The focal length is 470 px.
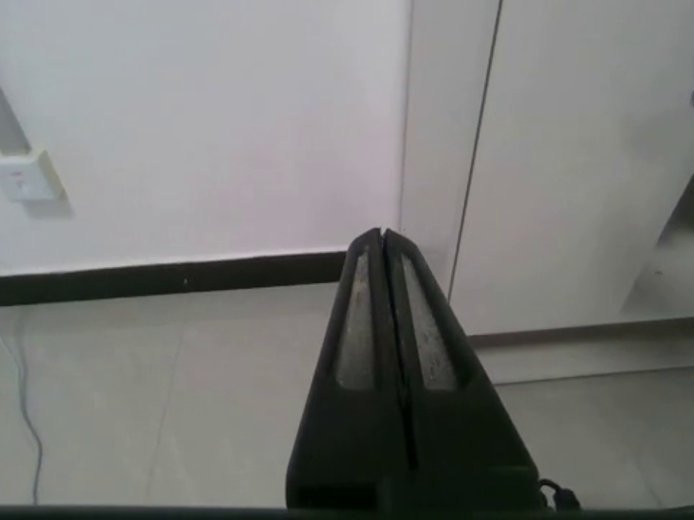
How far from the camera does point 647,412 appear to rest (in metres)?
0.730

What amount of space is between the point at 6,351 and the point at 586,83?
0.911 meters

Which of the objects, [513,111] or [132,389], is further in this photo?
[132,389]

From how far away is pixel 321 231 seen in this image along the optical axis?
81.4cm

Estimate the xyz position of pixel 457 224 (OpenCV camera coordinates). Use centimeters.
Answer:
(11.9, -3.9, 51.2)

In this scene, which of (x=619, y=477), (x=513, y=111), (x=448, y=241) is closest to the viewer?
(x=513, y=111)

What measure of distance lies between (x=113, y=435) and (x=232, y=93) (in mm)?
524

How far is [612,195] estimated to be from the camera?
0.515 metres

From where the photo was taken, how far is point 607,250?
572 millimetres

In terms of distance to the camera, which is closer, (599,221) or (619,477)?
(599,221)

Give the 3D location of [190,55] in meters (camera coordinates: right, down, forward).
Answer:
(-0.211, -0.273, 0.617)

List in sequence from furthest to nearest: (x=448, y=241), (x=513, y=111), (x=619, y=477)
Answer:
(x=619, y=477)
(x=448, y=241)
(x=513, y=111)

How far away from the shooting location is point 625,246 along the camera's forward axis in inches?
22.47

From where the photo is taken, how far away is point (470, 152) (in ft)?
1.495

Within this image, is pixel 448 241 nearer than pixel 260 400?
Yes

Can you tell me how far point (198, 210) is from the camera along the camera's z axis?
755 mm

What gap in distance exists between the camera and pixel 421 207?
504mm

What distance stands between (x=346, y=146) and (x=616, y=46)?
39.5cm

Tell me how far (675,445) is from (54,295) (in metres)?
1.040

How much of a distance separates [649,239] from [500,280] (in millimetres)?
187

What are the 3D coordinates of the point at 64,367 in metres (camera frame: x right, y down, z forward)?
(-0.461, 0.175, 0.740)

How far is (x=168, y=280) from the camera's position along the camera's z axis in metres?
0.816

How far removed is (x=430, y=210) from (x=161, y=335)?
0.528 meters
